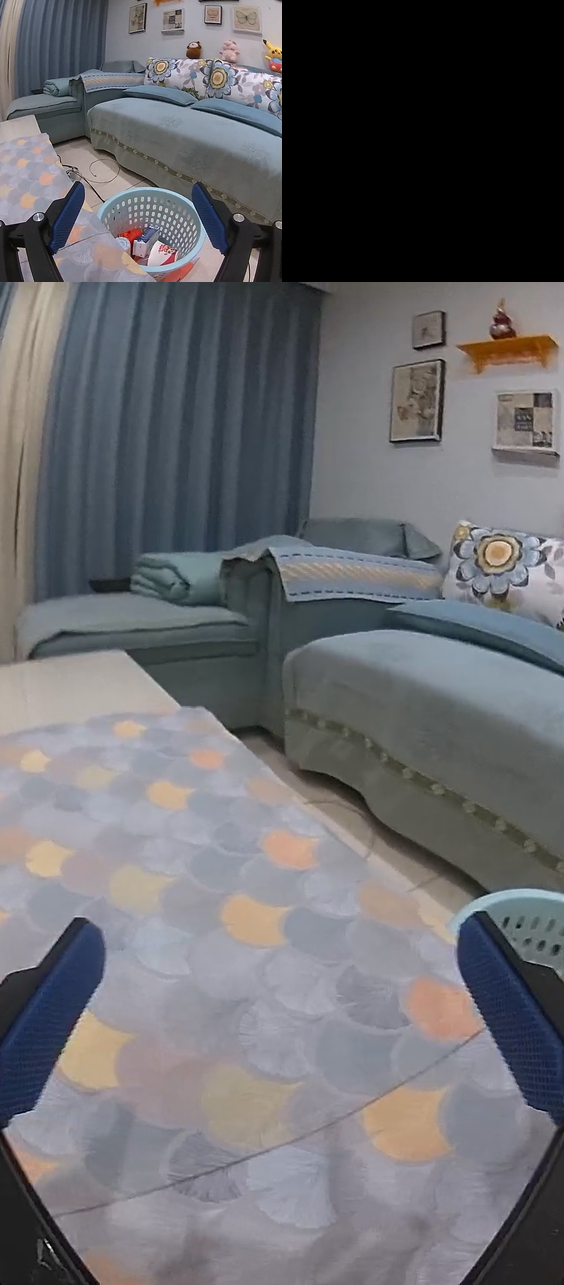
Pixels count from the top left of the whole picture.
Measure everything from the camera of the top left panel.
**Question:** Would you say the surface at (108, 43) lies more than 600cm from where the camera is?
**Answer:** no

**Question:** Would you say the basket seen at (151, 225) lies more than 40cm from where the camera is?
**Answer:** yes

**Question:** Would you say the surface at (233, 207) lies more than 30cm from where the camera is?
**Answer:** yes

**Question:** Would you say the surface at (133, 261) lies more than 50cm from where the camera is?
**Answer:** no

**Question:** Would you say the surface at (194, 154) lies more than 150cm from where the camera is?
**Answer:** no

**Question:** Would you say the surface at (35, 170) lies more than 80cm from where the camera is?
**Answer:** no

